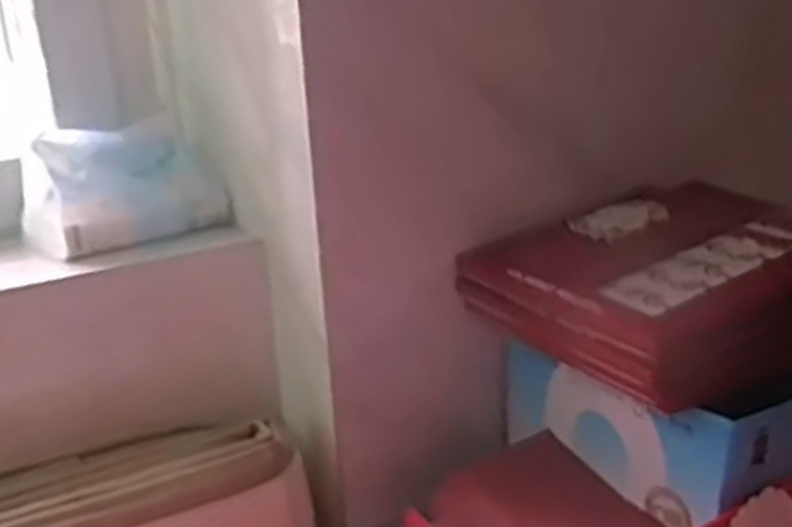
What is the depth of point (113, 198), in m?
0.697
